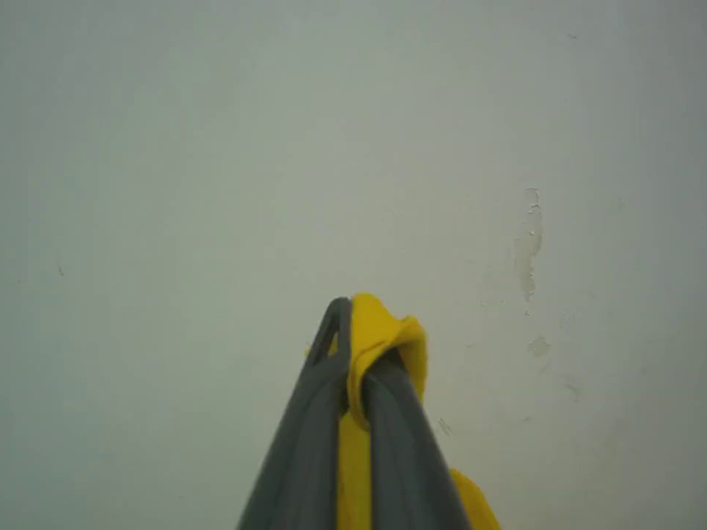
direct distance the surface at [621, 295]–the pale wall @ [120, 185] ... 414 mm
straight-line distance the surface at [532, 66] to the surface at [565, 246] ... 152 mm
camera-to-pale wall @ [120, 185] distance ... 285 mm
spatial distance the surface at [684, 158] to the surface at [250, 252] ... 368 mm
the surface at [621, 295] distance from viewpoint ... 293 mm
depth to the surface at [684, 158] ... 286 mm
